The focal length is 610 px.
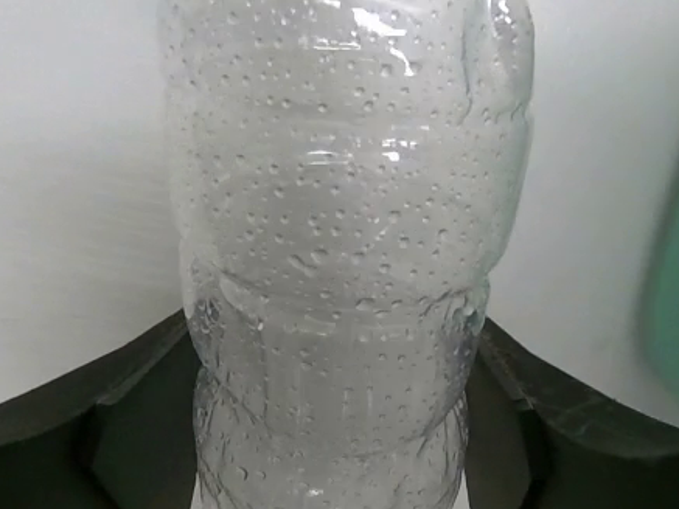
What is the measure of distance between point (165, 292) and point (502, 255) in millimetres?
121

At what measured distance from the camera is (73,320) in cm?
21.6

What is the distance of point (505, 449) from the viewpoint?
8.5 centimetres

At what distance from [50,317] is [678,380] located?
222 millimetres

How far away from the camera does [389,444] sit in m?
0.120

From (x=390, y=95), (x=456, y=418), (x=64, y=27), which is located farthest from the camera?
(x=64, y=27)

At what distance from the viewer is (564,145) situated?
8.50 inches

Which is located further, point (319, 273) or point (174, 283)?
point (174, 283)

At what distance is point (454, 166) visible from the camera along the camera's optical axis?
11.2 cm

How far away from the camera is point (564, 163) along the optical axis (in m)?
0.218

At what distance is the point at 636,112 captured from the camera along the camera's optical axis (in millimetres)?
215

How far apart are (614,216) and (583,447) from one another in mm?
184

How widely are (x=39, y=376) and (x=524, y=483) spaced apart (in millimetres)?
196

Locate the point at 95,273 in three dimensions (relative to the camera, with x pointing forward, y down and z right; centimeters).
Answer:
(21.2, 0.7, -8.4)

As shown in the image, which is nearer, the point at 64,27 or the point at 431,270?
the point at 431,270

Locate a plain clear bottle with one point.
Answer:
(345,165)

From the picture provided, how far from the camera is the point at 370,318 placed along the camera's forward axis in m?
0.111

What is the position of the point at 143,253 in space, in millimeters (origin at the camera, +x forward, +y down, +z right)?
(211, 0, -67)
